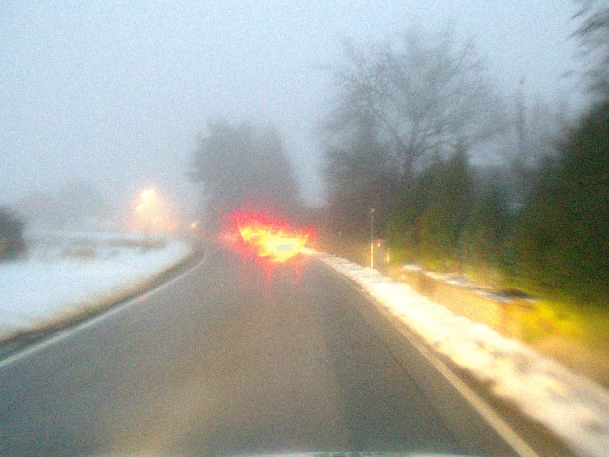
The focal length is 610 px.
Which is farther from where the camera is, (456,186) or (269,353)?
(456,186)

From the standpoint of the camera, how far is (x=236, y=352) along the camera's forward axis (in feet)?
24.9

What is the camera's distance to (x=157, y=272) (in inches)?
768

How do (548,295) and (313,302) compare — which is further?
(313,302)

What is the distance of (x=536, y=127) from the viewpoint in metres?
10.0

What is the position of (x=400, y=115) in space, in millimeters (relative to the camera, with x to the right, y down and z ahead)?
(4196, -4721, 26741)

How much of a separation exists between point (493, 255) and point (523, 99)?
258cm

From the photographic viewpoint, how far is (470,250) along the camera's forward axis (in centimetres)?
980

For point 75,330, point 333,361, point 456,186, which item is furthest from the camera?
point 456,186

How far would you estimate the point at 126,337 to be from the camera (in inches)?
337

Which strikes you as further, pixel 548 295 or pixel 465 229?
pixel 465 229

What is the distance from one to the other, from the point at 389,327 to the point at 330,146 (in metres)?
19.2

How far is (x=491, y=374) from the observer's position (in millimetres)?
6319

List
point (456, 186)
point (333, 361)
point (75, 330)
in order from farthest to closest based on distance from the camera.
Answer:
point (456, 186), point (75, 330), point (333, 361)

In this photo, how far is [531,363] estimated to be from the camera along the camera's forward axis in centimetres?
628

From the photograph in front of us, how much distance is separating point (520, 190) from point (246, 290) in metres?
6.90

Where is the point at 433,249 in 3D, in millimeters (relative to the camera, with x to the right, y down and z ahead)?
(2577, 399, 12182)

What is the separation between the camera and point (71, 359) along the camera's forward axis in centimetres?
710

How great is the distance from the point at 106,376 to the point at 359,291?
900cm

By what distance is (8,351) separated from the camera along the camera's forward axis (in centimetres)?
777

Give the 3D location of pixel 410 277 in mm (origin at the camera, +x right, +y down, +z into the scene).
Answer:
(2538, 1105, 14606)

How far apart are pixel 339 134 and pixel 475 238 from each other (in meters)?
18.6

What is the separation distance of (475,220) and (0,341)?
7006mm
